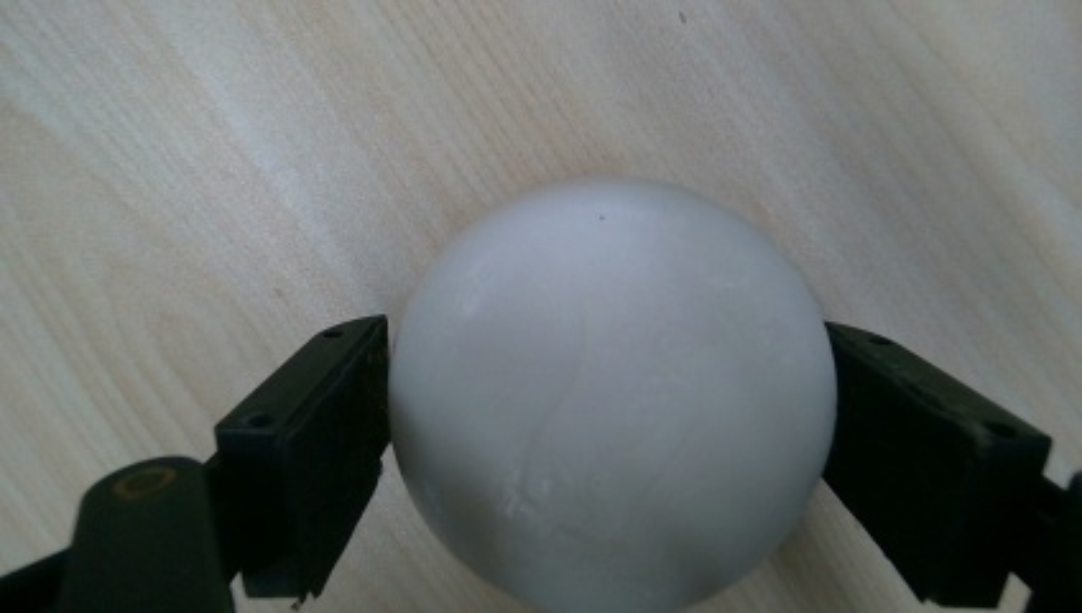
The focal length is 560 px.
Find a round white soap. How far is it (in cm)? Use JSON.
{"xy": [613, 363], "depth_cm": 6.3}
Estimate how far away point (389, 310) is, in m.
0.111
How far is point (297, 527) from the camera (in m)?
0.065
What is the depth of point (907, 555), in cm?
7.1
